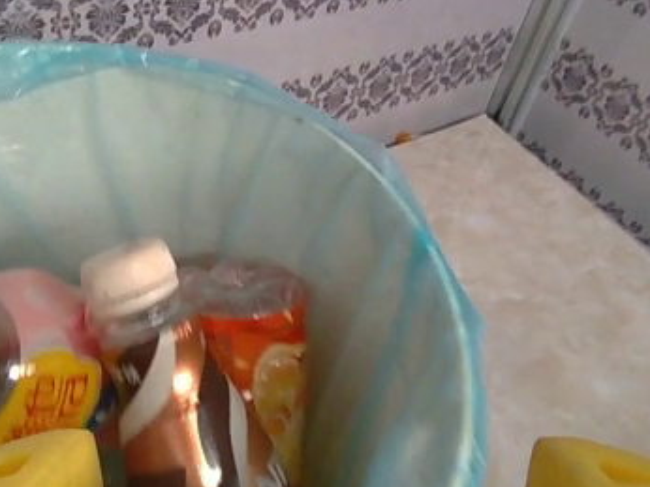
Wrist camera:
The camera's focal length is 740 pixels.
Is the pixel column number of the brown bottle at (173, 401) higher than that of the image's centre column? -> no
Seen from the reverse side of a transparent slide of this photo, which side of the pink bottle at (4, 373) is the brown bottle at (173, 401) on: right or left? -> left
